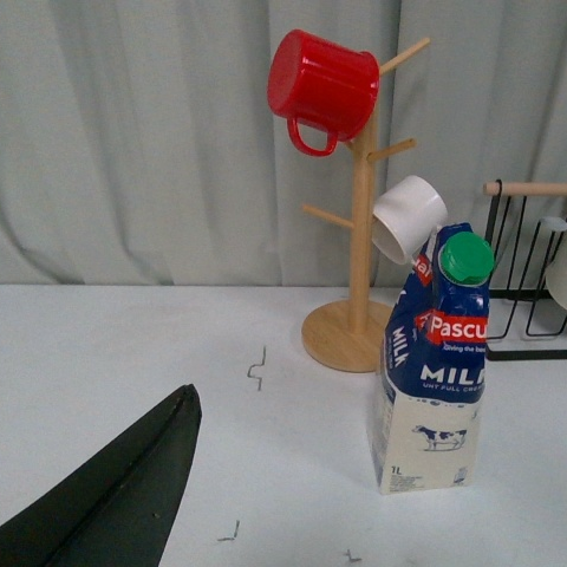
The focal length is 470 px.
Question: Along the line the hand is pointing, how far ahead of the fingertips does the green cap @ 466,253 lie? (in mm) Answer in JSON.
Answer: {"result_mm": 172}

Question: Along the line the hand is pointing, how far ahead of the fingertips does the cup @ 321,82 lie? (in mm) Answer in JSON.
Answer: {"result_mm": 309}

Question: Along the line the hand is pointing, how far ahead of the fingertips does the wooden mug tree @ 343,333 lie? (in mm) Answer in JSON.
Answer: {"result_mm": 356}

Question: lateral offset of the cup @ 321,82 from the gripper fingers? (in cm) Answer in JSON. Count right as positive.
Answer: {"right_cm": -2.3}

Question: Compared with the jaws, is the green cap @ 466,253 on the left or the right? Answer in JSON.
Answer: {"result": "right"}

